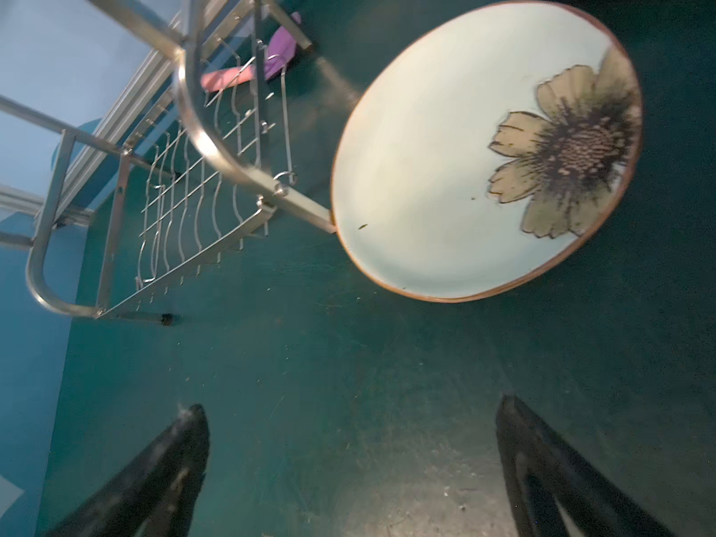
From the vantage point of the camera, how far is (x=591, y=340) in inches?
6.60

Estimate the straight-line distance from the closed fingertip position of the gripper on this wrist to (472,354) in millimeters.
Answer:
127

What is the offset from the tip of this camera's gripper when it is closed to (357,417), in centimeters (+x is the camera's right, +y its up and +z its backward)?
(0.4, -6.0, -13.7)

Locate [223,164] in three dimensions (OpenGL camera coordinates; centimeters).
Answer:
(-8.1, 5.9, -17.5)

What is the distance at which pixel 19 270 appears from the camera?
639mm

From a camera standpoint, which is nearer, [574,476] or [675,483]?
[574,476]

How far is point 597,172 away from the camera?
0.162 meters

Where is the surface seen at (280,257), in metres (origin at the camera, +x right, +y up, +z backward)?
(-0.081, 0.012, -0.311)

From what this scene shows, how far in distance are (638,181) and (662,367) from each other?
0.089m

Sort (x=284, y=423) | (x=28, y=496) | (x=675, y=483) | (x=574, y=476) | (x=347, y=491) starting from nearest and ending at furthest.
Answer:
(x=574, y=476), (x=675, y=483), (x=347, y=491), (x=284, y=423), (x=28, y=496)

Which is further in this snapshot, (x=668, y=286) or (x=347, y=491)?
(x=347, y=491)

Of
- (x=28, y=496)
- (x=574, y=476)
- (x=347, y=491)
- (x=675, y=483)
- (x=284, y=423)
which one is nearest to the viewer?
(x=574, y=476)

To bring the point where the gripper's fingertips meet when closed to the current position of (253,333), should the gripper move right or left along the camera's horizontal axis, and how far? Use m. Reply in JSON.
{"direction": "left", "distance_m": 0.104}

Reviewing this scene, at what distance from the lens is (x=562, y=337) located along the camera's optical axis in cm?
17.5

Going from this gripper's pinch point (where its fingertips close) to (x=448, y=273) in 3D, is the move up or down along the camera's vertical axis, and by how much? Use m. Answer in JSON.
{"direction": "up", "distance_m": 0.041}

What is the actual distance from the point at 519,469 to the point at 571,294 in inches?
4.59

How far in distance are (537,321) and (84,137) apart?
0.551m

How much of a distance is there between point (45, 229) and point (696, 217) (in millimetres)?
549

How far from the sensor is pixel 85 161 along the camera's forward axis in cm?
55.5

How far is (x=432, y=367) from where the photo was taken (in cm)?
21.0

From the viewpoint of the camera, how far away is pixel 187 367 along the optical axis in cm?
37.2

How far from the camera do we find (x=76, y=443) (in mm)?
520

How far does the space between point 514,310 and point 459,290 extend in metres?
0.035

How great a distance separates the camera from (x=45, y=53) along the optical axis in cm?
42.1

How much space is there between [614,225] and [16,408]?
37.31 inches

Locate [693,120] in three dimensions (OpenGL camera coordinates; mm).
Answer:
(172, 71, -157)
